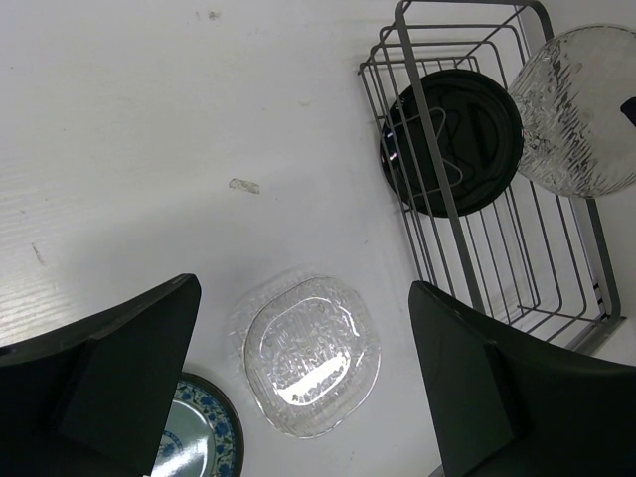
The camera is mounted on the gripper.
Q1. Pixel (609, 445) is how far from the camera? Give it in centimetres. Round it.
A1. 5 cm

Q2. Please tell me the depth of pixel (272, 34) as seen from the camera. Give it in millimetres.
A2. 401 mm

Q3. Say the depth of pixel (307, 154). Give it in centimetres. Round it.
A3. 41 cm

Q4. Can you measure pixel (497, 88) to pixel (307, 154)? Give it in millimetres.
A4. 191 mm

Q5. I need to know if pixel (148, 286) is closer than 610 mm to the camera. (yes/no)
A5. yes

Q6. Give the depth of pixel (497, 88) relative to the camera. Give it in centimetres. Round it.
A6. 36 cm

